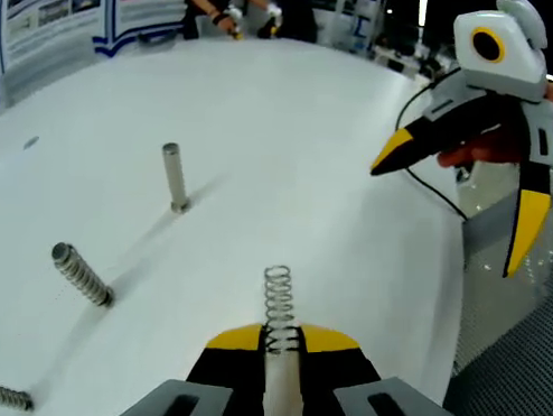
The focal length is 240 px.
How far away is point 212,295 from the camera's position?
0.14 m

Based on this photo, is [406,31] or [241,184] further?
[406,31]

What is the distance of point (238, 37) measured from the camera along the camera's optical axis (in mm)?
989

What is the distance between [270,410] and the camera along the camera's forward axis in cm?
9.4

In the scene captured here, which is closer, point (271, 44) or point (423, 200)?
point (423, 200)

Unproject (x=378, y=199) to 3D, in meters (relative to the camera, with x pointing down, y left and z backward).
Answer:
(-0.010, -0.107, -0.232)

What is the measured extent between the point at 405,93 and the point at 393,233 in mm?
755

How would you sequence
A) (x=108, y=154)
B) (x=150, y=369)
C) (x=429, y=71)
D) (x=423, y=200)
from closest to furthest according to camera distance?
1. (x=150, y=369)
2. (x=108, y=154)
3. (x=423, y=200)
4. (x=429, y=71)

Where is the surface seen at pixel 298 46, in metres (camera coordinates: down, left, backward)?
(-0.871, -0.117, -1.067)

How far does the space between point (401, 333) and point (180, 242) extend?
173 mm

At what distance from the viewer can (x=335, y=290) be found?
0.505 ft

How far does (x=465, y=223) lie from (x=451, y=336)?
0.16 m

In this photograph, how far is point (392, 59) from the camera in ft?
13.64

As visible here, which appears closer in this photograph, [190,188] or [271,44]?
[190,188]

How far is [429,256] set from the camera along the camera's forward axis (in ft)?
0.61

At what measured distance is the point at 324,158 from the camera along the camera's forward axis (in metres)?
0.27

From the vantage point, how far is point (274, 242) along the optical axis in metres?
0.17

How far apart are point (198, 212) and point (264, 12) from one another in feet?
4.81

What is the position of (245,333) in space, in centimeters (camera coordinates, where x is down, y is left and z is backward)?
(5.5, 1.4, -9.4)

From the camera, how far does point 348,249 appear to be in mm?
181

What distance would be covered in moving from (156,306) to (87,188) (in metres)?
0.15

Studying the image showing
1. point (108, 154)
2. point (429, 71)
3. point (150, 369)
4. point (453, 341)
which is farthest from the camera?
point (429, 71)

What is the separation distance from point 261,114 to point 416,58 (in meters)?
6.03
